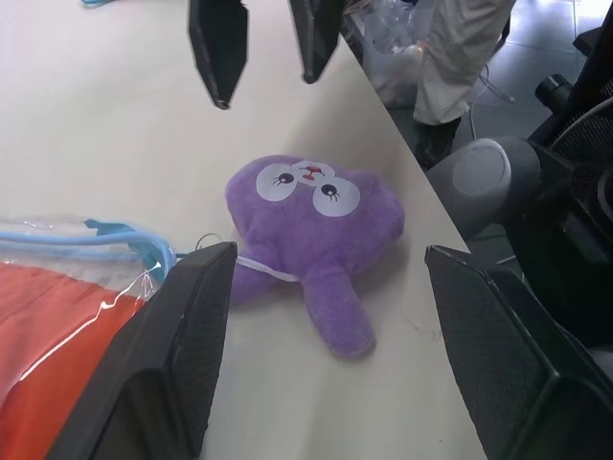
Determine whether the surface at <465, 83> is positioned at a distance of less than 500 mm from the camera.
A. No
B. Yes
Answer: A
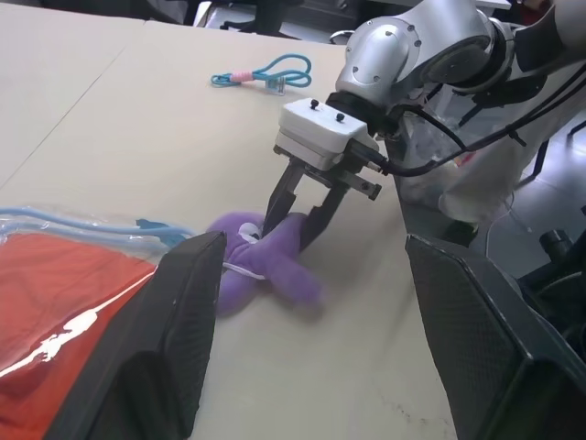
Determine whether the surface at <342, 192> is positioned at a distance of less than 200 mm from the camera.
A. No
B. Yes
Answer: A
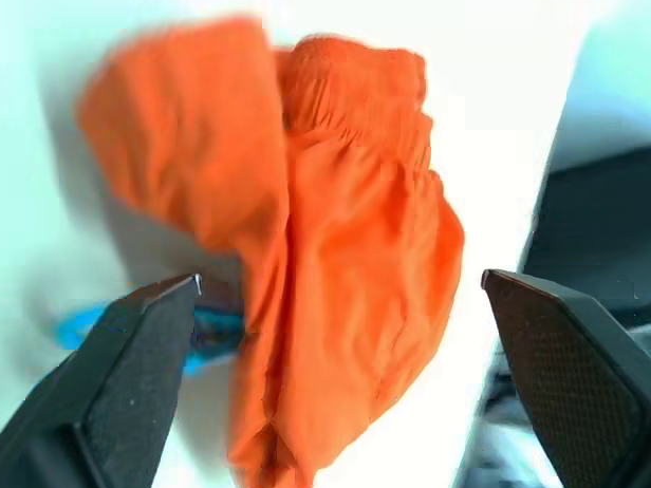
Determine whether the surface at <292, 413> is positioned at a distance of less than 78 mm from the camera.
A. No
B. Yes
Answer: A
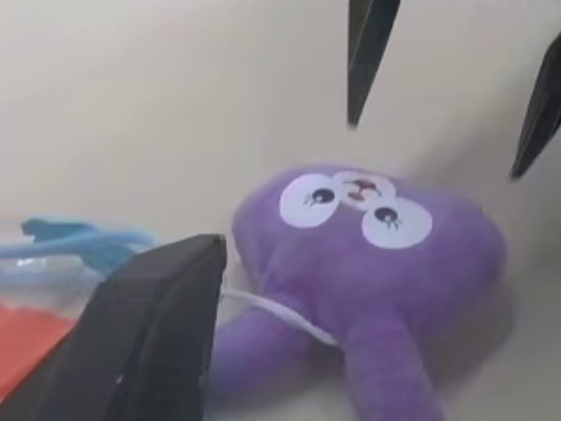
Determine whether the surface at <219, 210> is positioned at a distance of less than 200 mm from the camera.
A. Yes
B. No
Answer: B
